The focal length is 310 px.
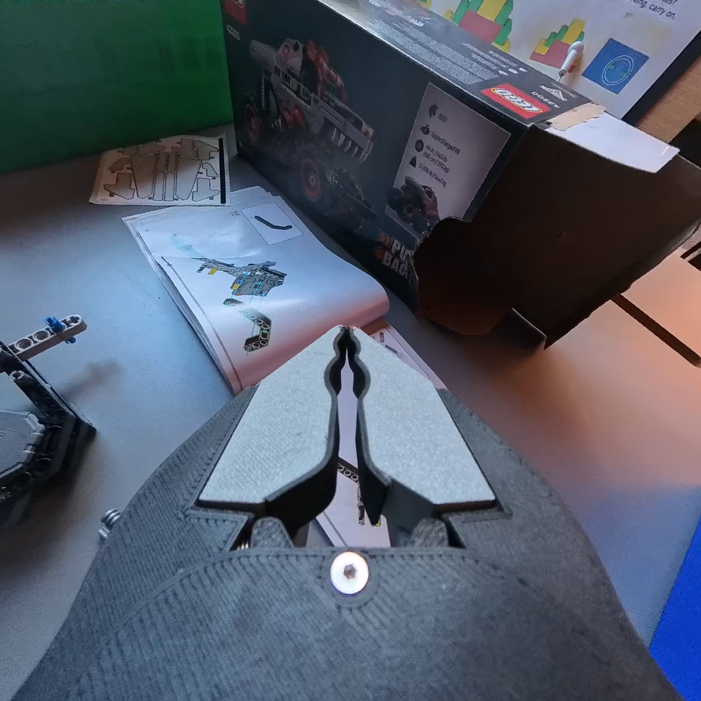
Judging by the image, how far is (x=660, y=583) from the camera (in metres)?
0.189

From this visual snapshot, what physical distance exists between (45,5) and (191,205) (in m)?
0.134

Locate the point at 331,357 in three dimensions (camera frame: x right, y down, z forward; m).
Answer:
(-0.007, 0.003, 0.110)

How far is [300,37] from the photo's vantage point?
212mm

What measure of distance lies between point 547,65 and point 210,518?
0.370m

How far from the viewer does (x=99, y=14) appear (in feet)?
0.756

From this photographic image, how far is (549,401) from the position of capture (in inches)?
9.68

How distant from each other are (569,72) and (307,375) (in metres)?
0.323

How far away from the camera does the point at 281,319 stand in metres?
0.203

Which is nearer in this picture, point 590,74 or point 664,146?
point 664,146

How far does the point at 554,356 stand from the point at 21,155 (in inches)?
18.73

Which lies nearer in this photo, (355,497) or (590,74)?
(355,497)

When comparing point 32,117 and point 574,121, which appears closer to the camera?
point 574,121

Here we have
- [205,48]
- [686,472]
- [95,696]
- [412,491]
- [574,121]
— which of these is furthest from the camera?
[205,48]

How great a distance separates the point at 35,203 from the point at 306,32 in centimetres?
24.3

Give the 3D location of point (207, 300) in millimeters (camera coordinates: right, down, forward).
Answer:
(-94, -31, 205)

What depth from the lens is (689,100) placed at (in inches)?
8.75

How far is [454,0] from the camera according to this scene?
0.912ft

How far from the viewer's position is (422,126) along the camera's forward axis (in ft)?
0.603

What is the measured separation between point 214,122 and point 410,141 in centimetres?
27.3

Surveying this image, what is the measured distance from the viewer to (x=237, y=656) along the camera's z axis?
0.040 metres

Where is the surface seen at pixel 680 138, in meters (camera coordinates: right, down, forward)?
(1.135, -0.724, 1.111)

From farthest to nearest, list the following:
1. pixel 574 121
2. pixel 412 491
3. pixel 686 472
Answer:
1. pixel 686 472
2. pixel 574 121
3. pixel 412 491
